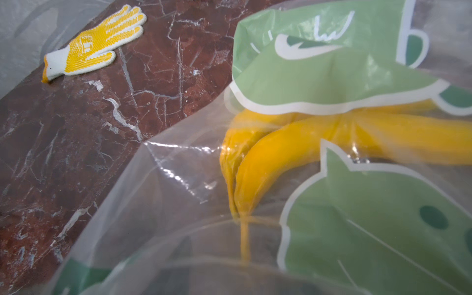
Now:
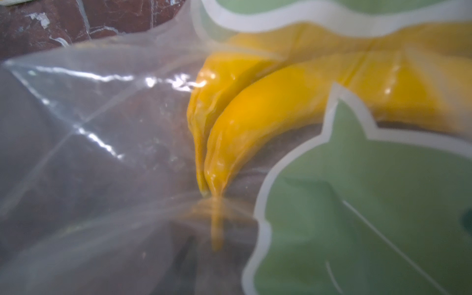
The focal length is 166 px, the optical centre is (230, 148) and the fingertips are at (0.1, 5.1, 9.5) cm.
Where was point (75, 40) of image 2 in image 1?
[122, 100]
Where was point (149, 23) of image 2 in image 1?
[178, 88]
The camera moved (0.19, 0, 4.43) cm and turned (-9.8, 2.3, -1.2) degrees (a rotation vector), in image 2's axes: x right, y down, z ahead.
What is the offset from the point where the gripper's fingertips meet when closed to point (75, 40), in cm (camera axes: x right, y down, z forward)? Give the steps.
Same point in image 1: (122, 100)
Lens distortion: small
Without the rotation = (122, 100) rotated by (9.8, -2.3, 1.2) degrees = (106, 63)
Parallax in x = 106 - 75 = 31 px
Pixels from centre = 106 - 230 = -124 px
Depth = (focal length * move right - pixels from centre * move ahead) / parallax = (166 * 0.19 - (-124) * 4.43) / 31 = (31.54 - (-549.32)) / 31 = 580.86 / 31 = 18.7 cm
Right of the camera ≈ -17.5 cm
Down from the camera ≈ -11.4 cm
Offset = (right, down, depth) - fingertips = (-17.5, -11.4, 18.7) - (0.1, 5.1, 9.5) = (-17.6, -16.5, 9.2) cm
Between the fingers? no
